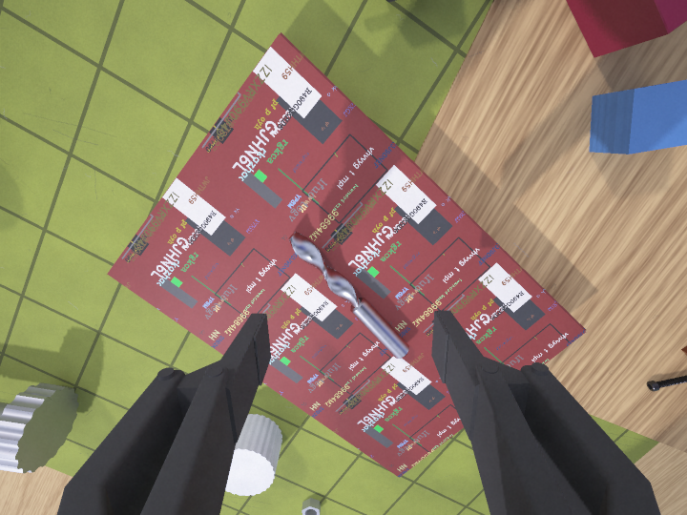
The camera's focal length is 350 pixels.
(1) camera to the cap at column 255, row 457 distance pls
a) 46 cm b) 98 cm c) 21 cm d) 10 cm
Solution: c)
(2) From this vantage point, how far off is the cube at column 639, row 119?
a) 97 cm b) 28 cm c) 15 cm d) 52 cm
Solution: c)
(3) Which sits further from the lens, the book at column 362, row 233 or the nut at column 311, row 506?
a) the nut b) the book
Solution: a)
